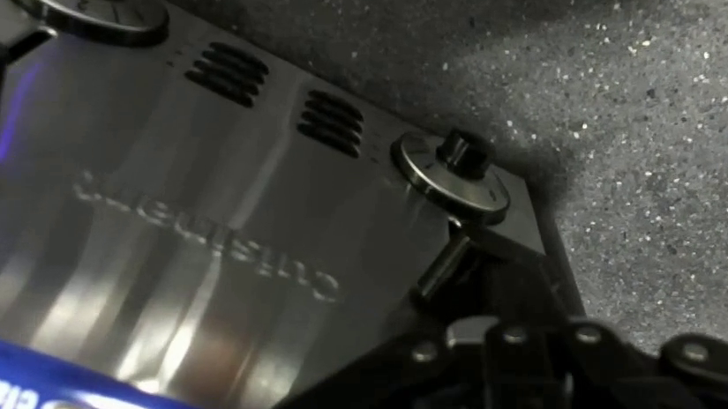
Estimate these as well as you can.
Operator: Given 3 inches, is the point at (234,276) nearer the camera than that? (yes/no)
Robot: no
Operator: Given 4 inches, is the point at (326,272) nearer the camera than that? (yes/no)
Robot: no
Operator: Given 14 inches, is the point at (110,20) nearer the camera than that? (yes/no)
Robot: yes
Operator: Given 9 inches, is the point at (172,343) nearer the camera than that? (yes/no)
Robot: yes
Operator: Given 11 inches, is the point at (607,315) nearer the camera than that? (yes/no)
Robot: no
